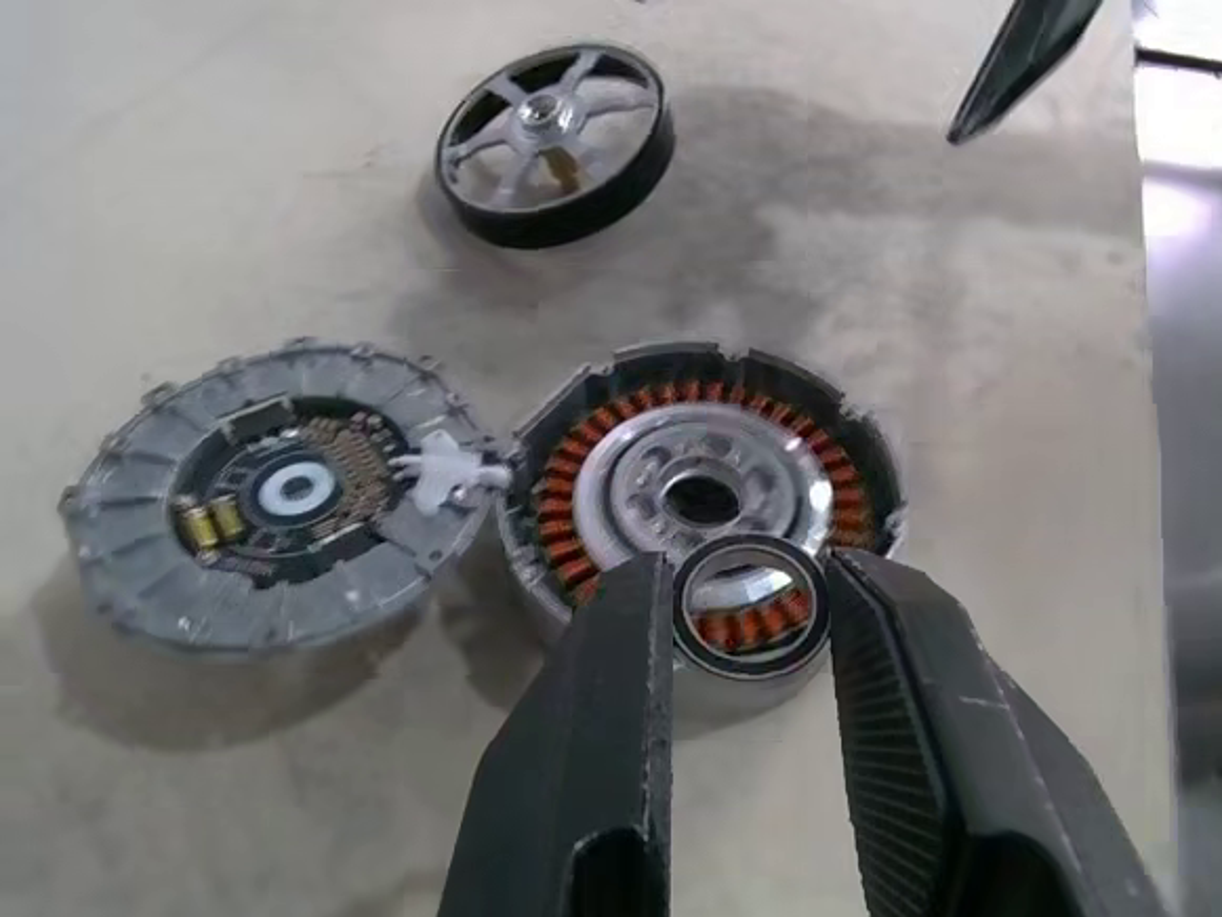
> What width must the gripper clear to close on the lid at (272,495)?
~90 millimetres.
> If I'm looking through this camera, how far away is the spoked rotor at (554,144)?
~277 millimetres.
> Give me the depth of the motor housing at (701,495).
~199 millimetres.
